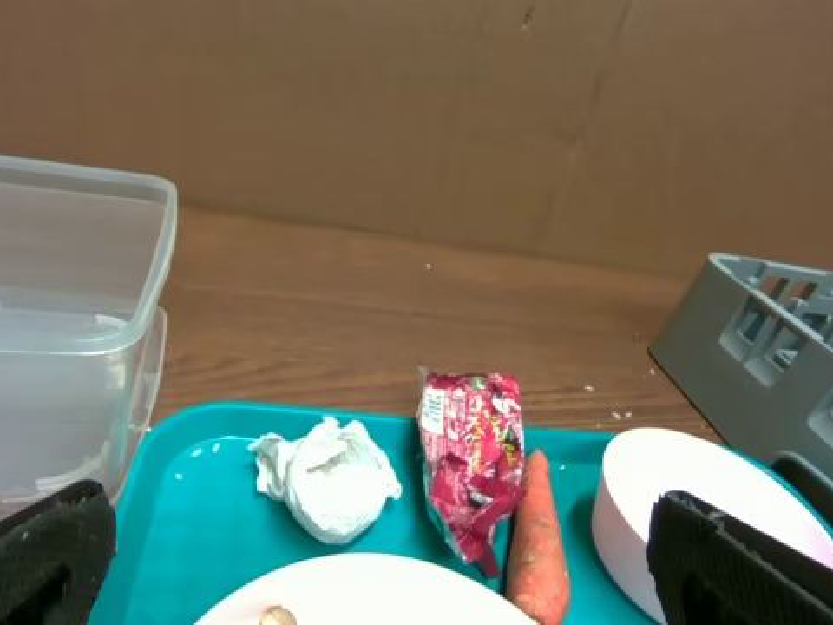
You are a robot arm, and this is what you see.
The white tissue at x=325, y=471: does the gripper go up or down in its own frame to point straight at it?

Down

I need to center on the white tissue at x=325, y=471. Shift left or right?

Left

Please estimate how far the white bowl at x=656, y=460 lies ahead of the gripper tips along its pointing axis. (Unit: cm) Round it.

About 19 cm

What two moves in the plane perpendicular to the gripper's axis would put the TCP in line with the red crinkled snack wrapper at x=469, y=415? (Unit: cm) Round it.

5 cm right, then 13 cm down

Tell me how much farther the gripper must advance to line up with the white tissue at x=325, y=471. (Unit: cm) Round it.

About 15 cm

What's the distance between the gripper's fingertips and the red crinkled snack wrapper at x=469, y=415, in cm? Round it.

About 26 cm

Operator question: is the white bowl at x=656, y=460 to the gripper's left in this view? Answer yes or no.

No

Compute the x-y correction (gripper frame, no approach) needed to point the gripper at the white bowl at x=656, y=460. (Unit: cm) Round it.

17 cm right, then 16 cm down

